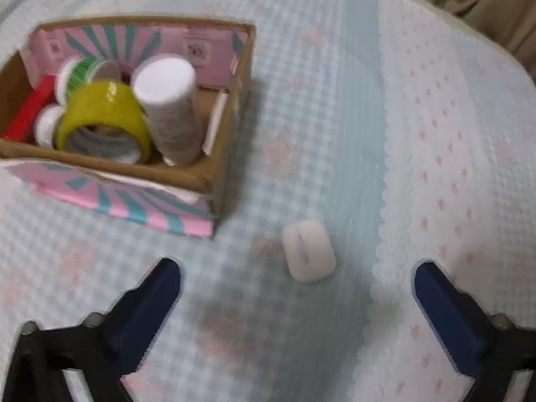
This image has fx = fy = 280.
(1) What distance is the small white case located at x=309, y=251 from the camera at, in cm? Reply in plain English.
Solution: The z-distance from the camera to the small white case located at x=309, y=251 is 24.2 cm.
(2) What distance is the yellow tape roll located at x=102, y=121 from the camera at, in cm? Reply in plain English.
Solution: The z-distance from the camera to the yellow tape roll located at x=102, y=121 is 18.1 cm.
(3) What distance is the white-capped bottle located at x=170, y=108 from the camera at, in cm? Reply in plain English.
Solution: The z-distance from the camera to the white-capped bottle located at x=170, y=108 is 18.1 cm.
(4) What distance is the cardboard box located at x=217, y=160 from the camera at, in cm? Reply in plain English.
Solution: The z-distance from the camera to the cardboard box located at x=217, y=160 is 17.8 cm.
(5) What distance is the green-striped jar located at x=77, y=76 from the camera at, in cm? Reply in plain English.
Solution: The z-distance from the camera to the green-striped jar located at x=77, y=76 is 21.3 cm.
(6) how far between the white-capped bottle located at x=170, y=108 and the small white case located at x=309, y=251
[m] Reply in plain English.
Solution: The segment joining the white-capped bottle located at x=170, y=108 and the small white case located at x=309, y=251 has a length of 0.165 m.
